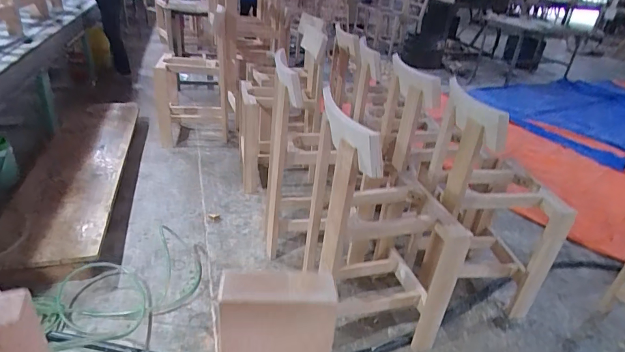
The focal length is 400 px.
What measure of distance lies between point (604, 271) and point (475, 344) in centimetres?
97.4

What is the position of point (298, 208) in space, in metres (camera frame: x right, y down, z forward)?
(-0.076, 0.176, 2.145)

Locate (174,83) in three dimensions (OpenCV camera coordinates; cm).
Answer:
(-96.6, -64.7, 276.5)

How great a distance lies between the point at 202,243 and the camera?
193.4cm

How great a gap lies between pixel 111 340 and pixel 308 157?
1.03 metres

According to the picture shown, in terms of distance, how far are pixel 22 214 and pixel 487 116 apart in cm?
203.1

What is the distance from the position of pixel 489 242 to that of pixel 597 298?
1.903ft

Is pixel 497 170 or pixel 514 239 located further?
pixel 514 239

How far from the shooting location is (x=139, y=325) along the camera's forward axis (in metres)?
1.50

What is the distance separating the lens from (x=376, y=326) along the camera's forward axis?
161.5cm

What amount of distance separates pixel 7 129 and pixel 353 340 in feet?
7.63

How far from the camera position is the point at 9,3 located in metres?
2.13

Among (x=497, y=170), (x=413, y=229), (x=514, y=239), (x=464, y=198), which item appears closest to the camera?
(x=413, y=229)

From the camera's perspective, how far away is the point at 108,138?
2405 mm

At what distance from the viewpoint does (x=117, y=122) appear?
2599 millimetres

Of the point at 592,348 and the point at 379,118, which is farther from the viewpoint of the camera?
the point at 379,118

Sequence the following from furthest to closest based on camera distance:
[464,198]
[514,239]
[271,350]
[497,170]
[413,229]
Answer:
[514,239] → [497,170] → [464,198] → [413,229] → [271,350]

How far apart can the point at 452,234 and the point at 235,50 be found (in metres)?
1.97

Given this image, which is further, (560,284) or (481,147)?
(560,284)

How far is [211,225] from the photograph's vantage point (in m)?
2.05

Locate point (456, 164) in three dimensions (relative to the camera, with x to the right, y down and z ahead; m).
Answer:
(0.575, -0.048, 1.576)

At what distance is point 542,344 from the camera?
1592mm

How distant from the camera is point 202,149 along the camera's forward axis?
2713 millimetres
